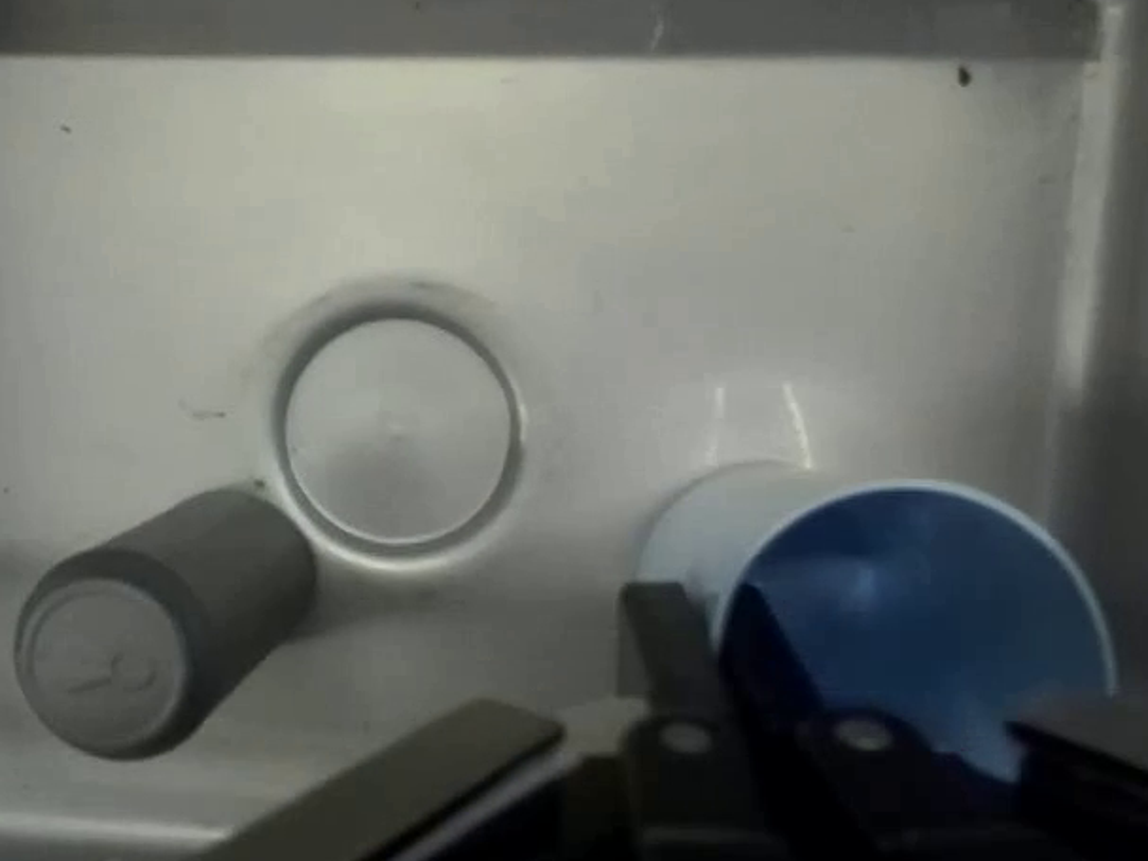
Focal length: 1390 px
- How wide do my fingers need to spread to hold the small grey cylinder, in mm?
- Around 27 mm
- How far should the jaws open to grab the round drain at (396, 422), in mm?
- Around 39 mm
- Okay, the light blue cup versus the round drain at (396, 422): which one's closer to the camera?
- The light blue cup
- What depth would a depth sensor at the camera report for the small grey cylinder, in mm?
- Around 171 mm
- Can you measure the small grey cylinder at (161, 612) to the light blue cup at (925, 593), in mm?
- Around 102 mm
